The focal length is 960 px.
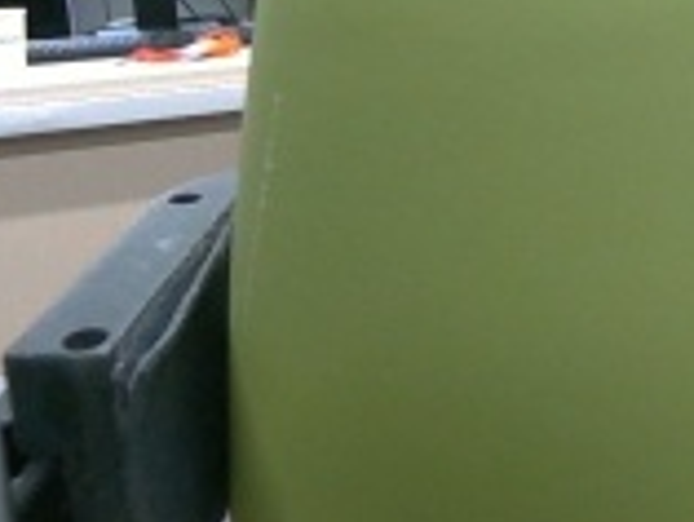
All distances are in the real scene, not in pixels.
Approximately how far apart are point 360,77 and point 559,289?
20mm

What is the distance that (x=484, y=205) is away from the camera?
0.063 metres

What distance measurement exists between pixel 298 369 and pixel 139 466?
0.014 meters

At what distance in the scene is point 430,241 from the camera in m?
0.065

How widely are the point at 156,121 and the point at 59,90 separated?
5.20 inches

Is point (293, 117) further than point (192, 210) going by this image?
No

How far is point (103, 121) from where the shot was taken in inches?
54.58

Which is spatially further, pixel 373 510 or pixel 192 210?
pixel 192 210

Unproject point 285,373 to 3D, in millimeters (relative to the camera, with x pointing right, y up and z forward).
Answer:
(-4, -8, 71)

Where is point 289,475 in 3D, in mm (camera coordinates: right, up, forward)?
(-4, -15, 73)

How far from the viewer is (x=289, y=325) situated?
70 millimetres

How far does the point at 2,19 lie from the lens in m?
1.419

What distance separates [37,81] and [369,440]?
1.439 m

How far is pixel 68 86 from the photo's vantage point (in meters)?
1.389

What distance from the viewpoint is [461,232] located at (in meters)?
0.064

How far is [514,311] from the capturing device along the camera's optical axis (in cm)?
6.3

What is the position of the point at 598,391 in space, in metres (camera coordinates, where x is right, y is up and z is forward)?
(0.017, -0.009, 0.063)

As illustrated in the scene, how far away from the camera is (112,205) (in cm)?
145.6

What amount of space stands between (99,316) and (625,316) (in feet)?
0.132
